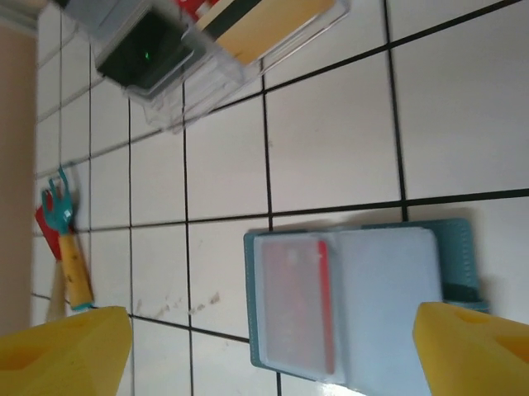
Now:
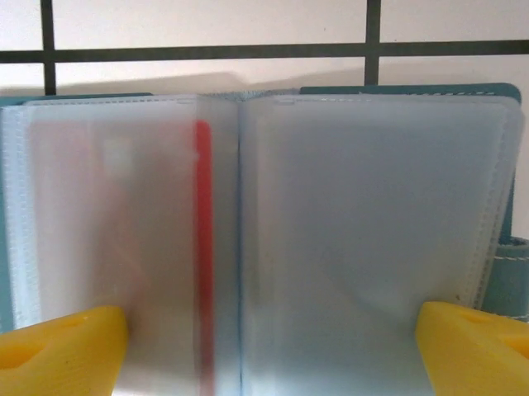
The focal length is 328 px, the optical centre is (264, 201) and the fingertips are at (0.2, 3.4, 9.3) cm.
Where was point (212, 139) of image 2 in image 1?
[326, 248]
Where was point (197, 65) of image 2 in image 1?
[327, 214]
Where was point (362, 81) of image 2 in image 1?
[400, 219]
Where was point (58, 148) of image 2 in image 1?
[273, 254]
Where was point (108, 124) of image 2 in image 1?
[290, 245]
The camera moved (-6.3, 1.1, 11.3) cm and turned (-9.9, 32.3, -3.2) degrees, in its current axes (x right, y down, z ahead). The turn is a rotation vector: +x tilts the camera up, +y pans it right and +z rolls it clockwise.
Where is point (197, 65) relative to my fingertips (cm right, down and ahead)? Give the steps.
Match in image 1: (327, 214)
Lens distortion: small
Without the rotation = (327, 214) rotated by (9.9, -32.3, 3.2) degrees = (135, 153)
Shift in y = 153 - 65 = 88 px
Pixels from centre = 153 - 201 = -48 px
Depth = (focal length · move down - pixels from centre · move ahead) / shift = (328 · 1.1 - (-48) · 11.3) / 88 = (360.8 - (-542.4)) / 88 = 903.2 / 88 = 10.3 cm
Right of the camera = (x - centre x) · depth / focal length = (197 - 264) · 10.3 / 328 = -2.1 cm
Down from the camera = (y - centre y) · depth / focal length = (65 - 201) · 10.3 / 328 = -4.3 cm
From the fingertips = (right, down, depth) - fingertips = (-2.1, -4.3, 10.3) - (0.2, 3.4, 9.3) = (-2.3, -7.7, 1.0) cm
Between the fingers? no
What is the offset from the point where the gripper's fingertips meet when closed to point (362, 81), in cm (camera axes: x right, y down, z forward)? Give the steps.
Match in image 1: (400, 219)
Lens distortion: small
Without the rotation = (400, 219) rotated by (9.9, -32.3, 3.2) degrees = (208, 163)
Shift in x = 208 - 362 = -154 px
Pixels from centre = 208 - 264 = -56 px
Depth = (focal length · move right - pixels from centre · move ahead) / shift = (328 · (-6.3) - (-56) · 11.3) / (-154) = (-2066.4 - (-632.8)) / (-154) = -1433.6 / (-154) = 9.3 cm
Right of the camera = (x - centre x) · depth / focal length = (362 - 264) · 9.3 / 328 = 2.8 cm
Down from the camera = (y - centre y) · depth / focal length = (81 - 201) · 9.3 / 328 = -3.4 cm
From the fingertips = (right, down, depth) - fingertips = (2.8, -3.4, 9.3) - (0.2, 3.4, 9.3) = (2.6, -6.8, 0.0) cm
Between the fingers? no
